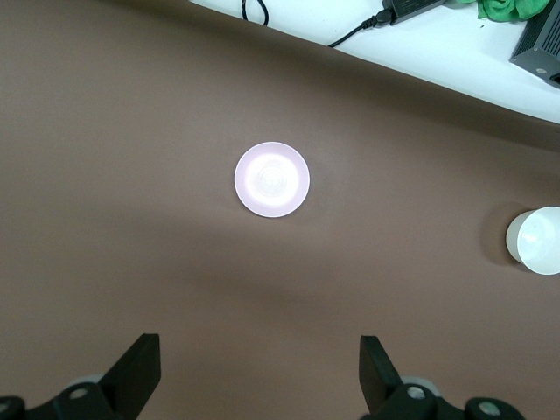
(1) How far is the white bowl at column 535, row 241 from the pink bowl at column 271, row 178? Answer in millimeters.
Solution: Looks like 484 millimeters.
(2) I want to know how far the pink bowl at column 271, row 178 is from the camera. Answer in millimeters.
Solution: Approximately 577 millimeters.
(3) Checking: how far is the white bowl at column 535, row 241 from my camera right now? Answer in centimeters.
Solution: It's about 60.1 centimeters away.
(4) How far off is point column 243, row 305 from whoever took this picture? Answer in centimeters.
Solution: I'd estimate 59.1 centimeters.
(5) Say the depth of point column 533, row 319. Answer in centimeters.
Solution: I'd estimate 62.8 centimeters.
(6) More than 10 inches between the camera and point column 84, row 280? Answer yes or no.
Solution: Yes.
